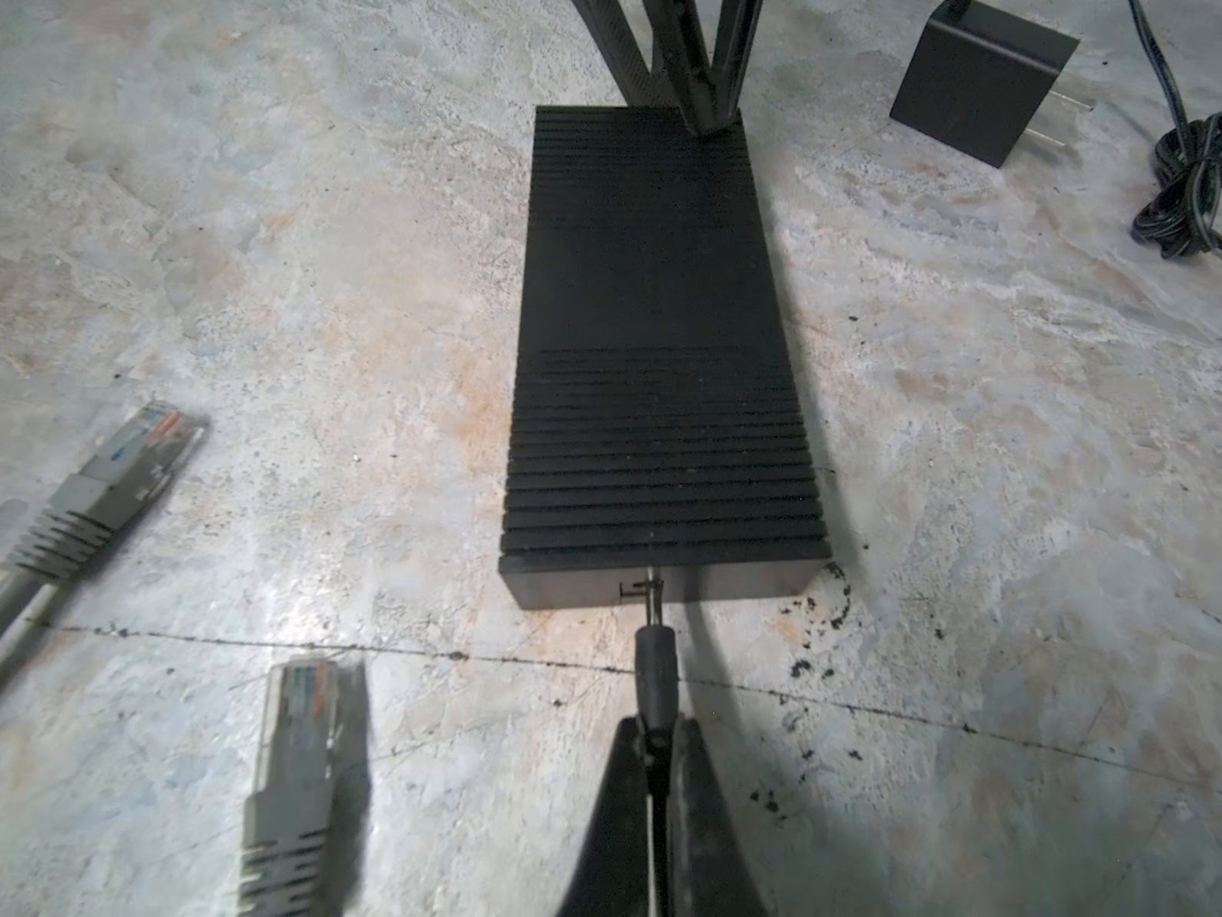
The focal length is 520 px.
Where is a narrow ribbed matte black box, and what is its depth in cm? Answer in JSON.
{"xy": [660, 453], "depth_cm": 11.1}
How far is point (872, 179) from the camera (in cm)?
19.7
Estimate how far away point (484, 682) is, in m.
0.11
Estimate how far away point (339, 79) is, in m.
0.21
